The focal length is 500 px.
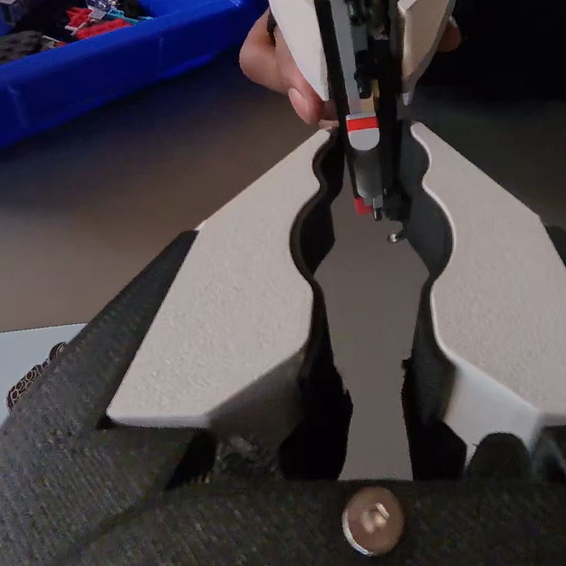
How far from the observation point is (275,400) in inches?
2.91

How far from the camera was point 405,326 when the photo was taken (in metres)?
0.245

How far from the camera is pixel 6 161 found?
0.271 meters

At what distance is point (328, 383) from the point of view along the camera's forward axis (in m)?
0.225

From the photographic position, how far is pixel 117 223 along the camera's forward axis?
25.8 centimetres

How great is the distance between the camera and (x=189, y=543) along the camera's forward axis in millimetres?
57

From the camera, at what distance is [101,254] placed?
9.79 inches

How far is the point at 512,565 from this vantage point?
0.165ft

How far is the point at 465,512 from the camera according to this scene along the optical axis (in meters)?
0.054
